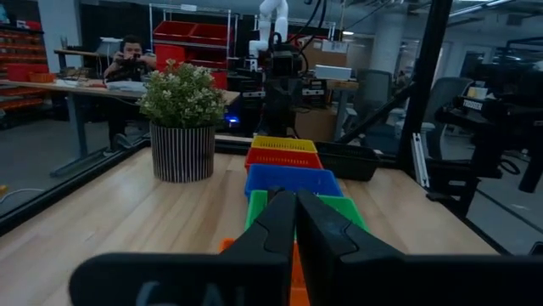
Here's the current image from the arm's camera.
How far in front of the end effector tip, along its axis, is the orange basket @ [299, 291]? 151 millimeters
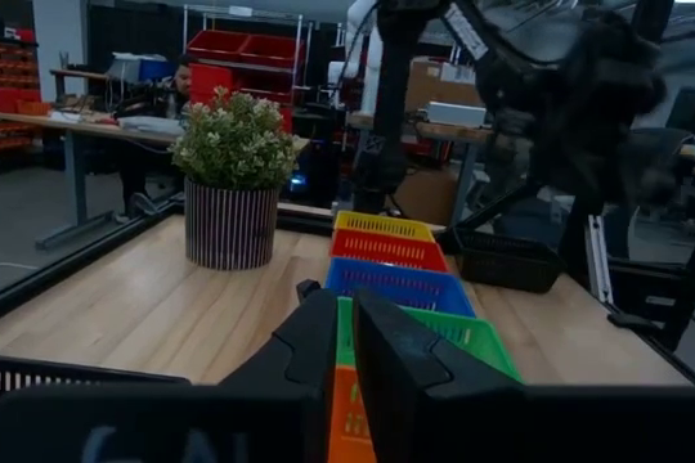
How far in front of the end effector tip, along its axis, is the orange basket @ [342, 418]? 152 millimeters
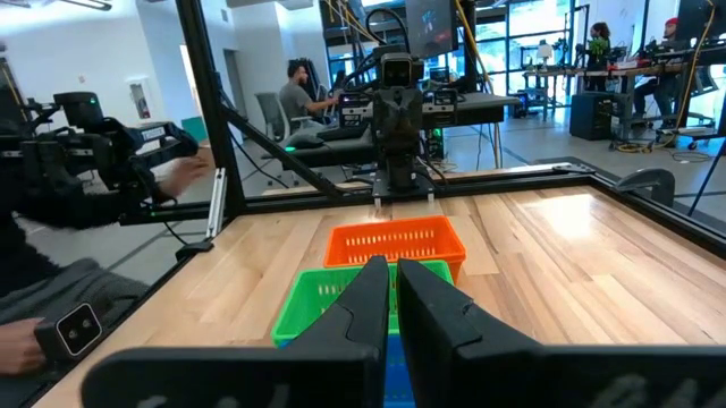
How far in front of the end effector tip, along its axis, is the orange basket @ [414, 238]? 354 millimeters
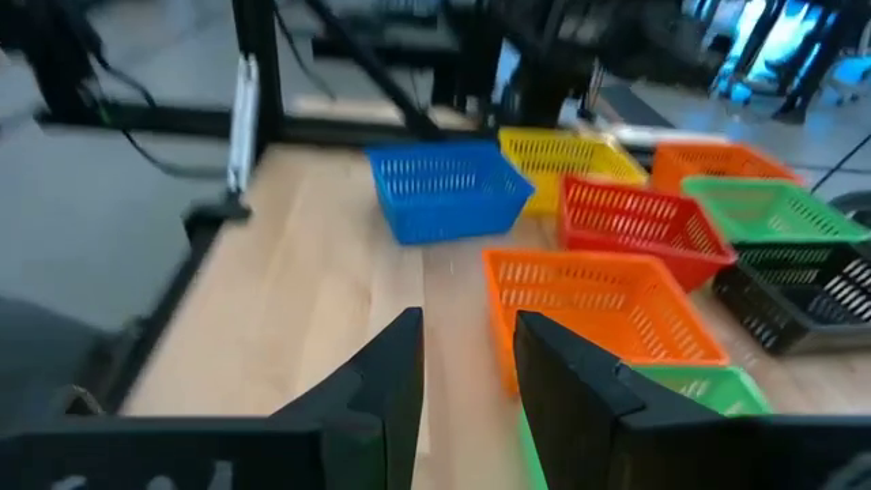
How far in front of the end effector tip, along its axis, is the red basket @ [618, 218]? 368 millimeters
